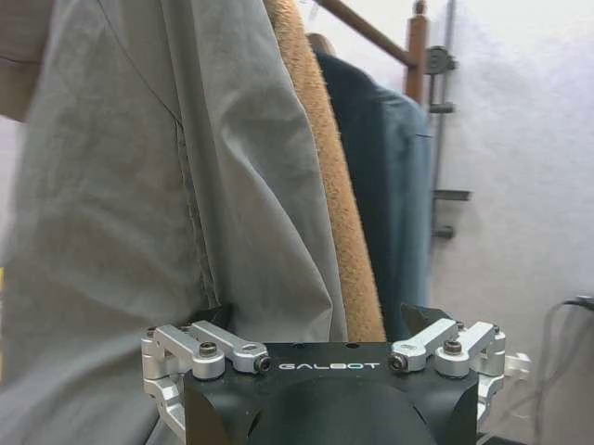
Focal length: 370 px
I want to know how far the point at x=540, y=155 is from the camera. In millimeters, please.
1500 millimeters or so.
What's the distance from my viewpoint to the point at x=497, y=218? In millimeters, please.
About 1574 millimeters.
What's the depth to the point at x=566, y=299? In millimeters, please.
Looks like 1467 millimeters.
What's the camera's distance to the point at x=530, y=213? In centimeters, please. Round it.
153 centimeters from the camera.
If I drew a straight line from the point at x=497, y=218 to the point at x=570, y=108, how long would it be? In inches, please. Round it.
~20 inches
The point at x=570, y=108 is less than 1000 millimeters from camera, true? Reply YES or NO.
NO
